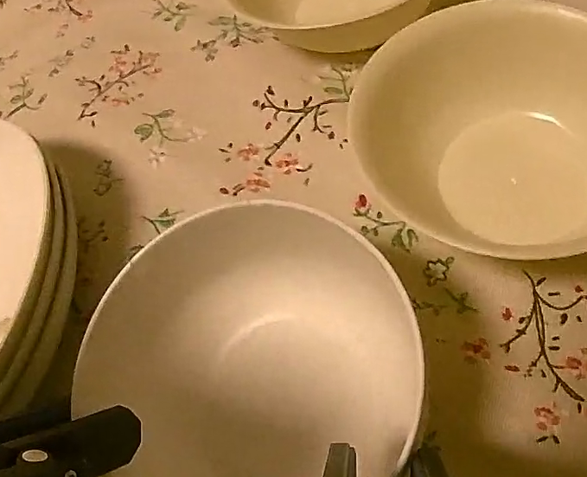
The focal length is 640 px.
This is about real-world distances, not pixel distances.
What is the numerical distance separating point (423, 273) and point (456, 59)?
0.08 m

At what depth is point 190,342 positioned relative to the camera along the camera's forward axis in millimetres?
192

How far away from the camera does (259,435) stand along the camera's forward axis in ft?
0.60

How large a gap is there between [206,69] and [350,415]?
0.657 ft

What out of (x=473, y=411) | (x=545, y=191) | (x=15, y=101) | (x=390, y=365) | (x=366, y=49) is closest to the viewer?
(x=390, y=365)

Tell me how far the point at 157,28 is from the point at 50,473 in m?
0.27

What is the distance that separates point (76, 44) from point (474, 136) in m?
0.24

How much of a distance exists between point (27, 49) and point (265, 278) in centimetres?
28.6

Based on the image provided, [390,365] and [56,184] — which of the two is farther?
[56,184]

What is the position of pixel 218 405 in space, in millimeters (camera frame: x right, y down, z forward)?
(-23, 50, 189)

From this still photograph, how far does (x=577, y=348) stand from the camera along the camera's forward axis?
0.634ft

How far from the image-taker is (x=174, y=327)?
19.0 cm

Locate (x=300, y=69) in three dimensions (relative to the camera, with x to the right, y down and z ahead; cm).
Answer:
(0.2, -7.8, 29.1)

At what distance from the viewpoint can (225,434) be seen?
0.607 feet

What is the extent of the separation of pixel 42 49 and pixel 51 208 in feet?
0.61

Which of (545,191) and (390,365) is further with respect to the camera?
(545,191)

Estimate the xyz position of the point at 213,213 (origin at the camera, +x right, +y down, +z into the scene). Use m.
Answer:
(-0.022, -0.007, 0.180)

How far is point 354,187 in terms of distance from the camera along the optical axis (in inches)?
9.84

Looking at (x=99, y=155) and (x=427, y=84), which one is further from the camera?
(x=99, y=155)

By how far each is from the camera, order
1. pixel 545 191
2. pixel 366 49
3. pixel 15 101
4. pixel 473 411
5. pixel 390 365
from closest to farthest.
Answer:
pixel 390 365 < pixel 473 411 < pixel 545 191 < pixel 366 49 < pixel 15 101

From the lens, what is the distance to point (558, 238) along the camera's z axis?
212 mm

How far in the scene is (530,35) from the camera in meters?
0.22

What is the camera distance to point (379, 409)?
167 millimetres
